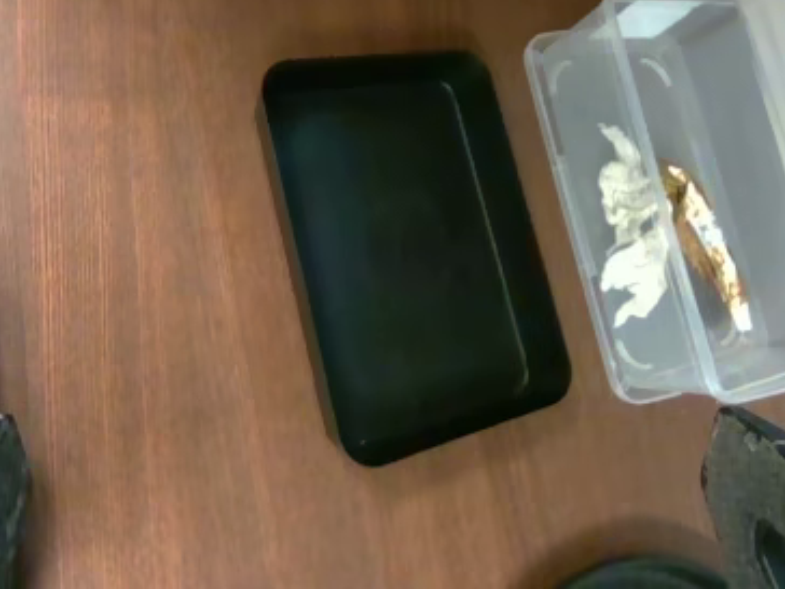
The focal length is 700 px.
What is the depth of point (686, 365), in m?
0.512
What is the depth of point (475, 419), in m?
0.503
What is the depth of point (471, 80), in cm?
55.6
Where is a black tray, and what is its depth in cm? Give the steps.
Position in the image: (421, 283)
Edge pixels: (358, 60), (460, 434)
Apparent span = sqrt((460 - 358)**2 + (434 - 60)**2) = 388 px
Actual span ~ 27.9 cm
Distance from the camera = focal length * actual span / apparent span = 700 * 27.9 / 388 = 50.3 cm
